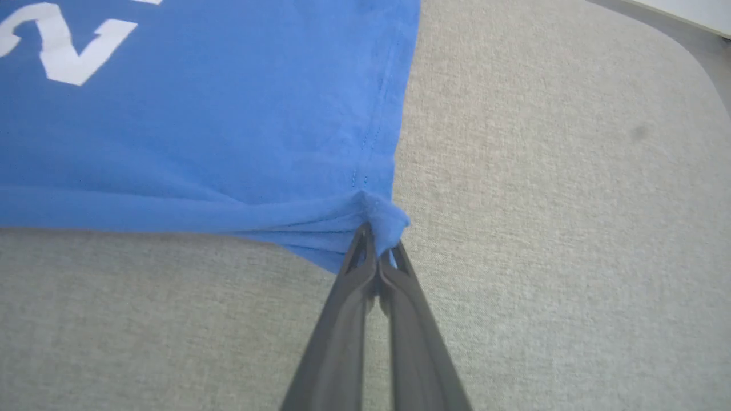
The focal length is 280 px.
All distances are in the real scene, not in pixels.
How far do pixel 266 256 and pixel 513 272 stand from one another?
12.8 cm

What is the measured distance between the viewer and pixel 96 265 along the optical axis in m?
0.127

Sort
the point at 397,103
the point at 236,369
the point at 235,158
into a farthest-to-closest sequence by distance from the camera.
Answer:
the point at 397,103 → the point at 235,158 → the point at 236,369

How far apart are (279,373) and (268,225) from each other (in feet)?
0.214

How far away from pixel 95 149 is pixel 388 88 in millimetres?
161

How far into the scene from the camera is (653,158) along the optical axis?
0.190 metres

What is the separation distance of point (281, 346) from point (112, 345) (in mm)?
73

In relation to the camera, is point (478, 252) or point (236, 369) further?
point (478, 252)

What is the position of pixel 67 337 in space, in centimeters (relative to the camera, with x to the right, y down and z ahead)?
(-12.9, 5.8, 11.6)

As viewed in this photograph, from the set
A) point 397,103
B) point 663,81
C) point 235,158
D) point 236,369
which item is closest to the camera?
point 236,369

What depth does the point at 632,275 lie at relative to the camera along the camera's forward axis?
0.518 feet

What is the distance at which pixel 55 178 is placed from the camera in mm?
130

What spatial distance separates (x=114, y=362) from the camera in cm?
11.5

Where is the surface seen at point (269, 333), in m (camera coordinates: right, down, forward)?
(-0.043, 0.058, 0.126)

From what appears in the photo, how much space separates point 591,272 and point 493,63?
14.9 centimetres

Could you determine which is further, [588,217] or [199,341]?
[588,217]

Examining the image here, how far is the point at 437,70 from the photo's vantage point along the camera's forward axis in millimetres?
185

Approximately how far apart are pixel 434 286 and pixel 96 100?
0.206 meters

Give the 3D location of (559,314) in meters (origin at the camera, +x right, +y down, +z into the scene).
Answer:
(0.104, 0.058, 0.146)

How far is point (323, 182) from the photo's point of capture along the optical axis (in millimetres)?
147

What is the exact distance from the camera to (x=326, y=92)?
0.166m

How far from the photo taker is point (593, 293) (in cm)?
15.2

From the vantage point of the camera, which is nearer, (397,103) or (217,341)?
(217,341)
